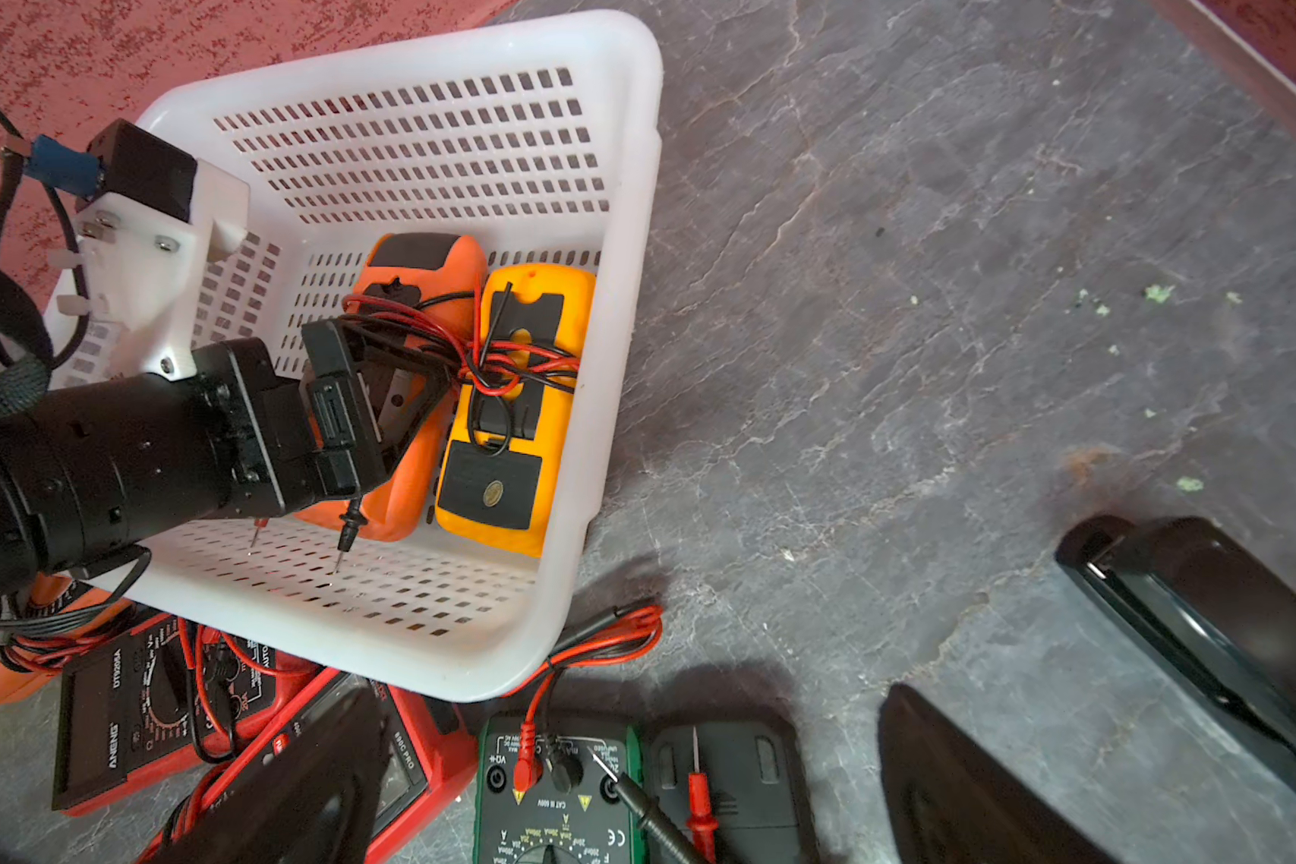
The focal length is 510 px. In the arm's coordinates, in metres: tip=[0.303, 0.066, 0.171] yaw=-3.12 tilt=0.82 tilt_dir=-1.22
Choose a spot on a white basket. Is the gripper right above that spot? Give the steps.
White basket: pixel (626, 292)
Where the gripper would land: (734, 648)
Error right in the picture ≈ -0.017 m
Error up in the picture ≈ 0.117 m
Picture right, in the arm's axes = (cos(yaw), sin(yaw)) = (cos(-3.12), sin(-3.12)) = (-1.000, -0.022)
Picture up, in the arm's axes = (-sin(yaw), cos(yaw)) = (0.022, -1.000)
Move = error right × picture right + error up × picture up = -0.017 × (-1.000, -0.022) + 0.117 × (0.022, -1.000) = (0.020, -0.117) m
New position = tip + move = (0.303, 0.066) + (0.020, -0.117) = (0.323, -0.051) m
Distance to move = √(0.020² + (-0.117)²) = 0.119 m
Lined up (within 0.02 m)? 0.119 ≥ 0.02, so no
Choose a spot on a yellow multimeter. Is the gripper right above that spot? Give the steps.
Yellow multimeter: pixel (527, 472)
Where the gripper would land: (734, 648)
Error right in the picture ≈ -0.087 m
Error up in the picture ≈ 0.074 m
Picture right, in the arm's axes = (cos(yaw), sin(yaw)) = (cos(-3.12), sin(-3.12)) = (-1.000, -0.022)
Picture up, in the arm's axes = (-sin(yaw), cos(yaw)) = (0.022, -1.000)
Move = error right × picture right + error up × picture up = -0.087 × (-1.000, -0.022) + 0.074 × (0.022, -1.000) = (0.089, -0.072) m
New position = tip + move = (0.303, 0.066) + (0.089, -0.072) = (0.392, -0.006) m
Distance to move = √(0.089² + (-0.072)²) = 0.114 m
Lined up (within 0.02 m)? 0.114 ≥ 0.02, so no
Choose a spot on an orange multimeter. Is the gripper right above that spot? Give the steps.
Orange multimeter: pixel (408, 488)
Where the gripper would land: (734, 648)
Error right in the picture ≈ -0.154 m
Error up in the picture ≈ 0.069 m
Picture right, in the arm's axes = (cos(yaw), sin(yaw)) = (cos(-3.12), sin(-3.12)) = (-1.000, -0.022)
Picture up, in the arm's axes = (-sin(yaw), cos(yaw)) = (0.022, -1.000)
Move = error right × picture right + error up × picture up = -0.154 × (-1.000, -0.022) + 0.069 × (0.022, -1.000) = (0.156, -0.066) m
New position = tip + move = (0.303, 0.066) + (0.156, -0.066) = (0.459, 0.000) m
Distance to move = √(0.156² + (-0.066)²) = 0.169 m
Lined up (within 0.02 m)? 0.169 ≥ 0.02, so no
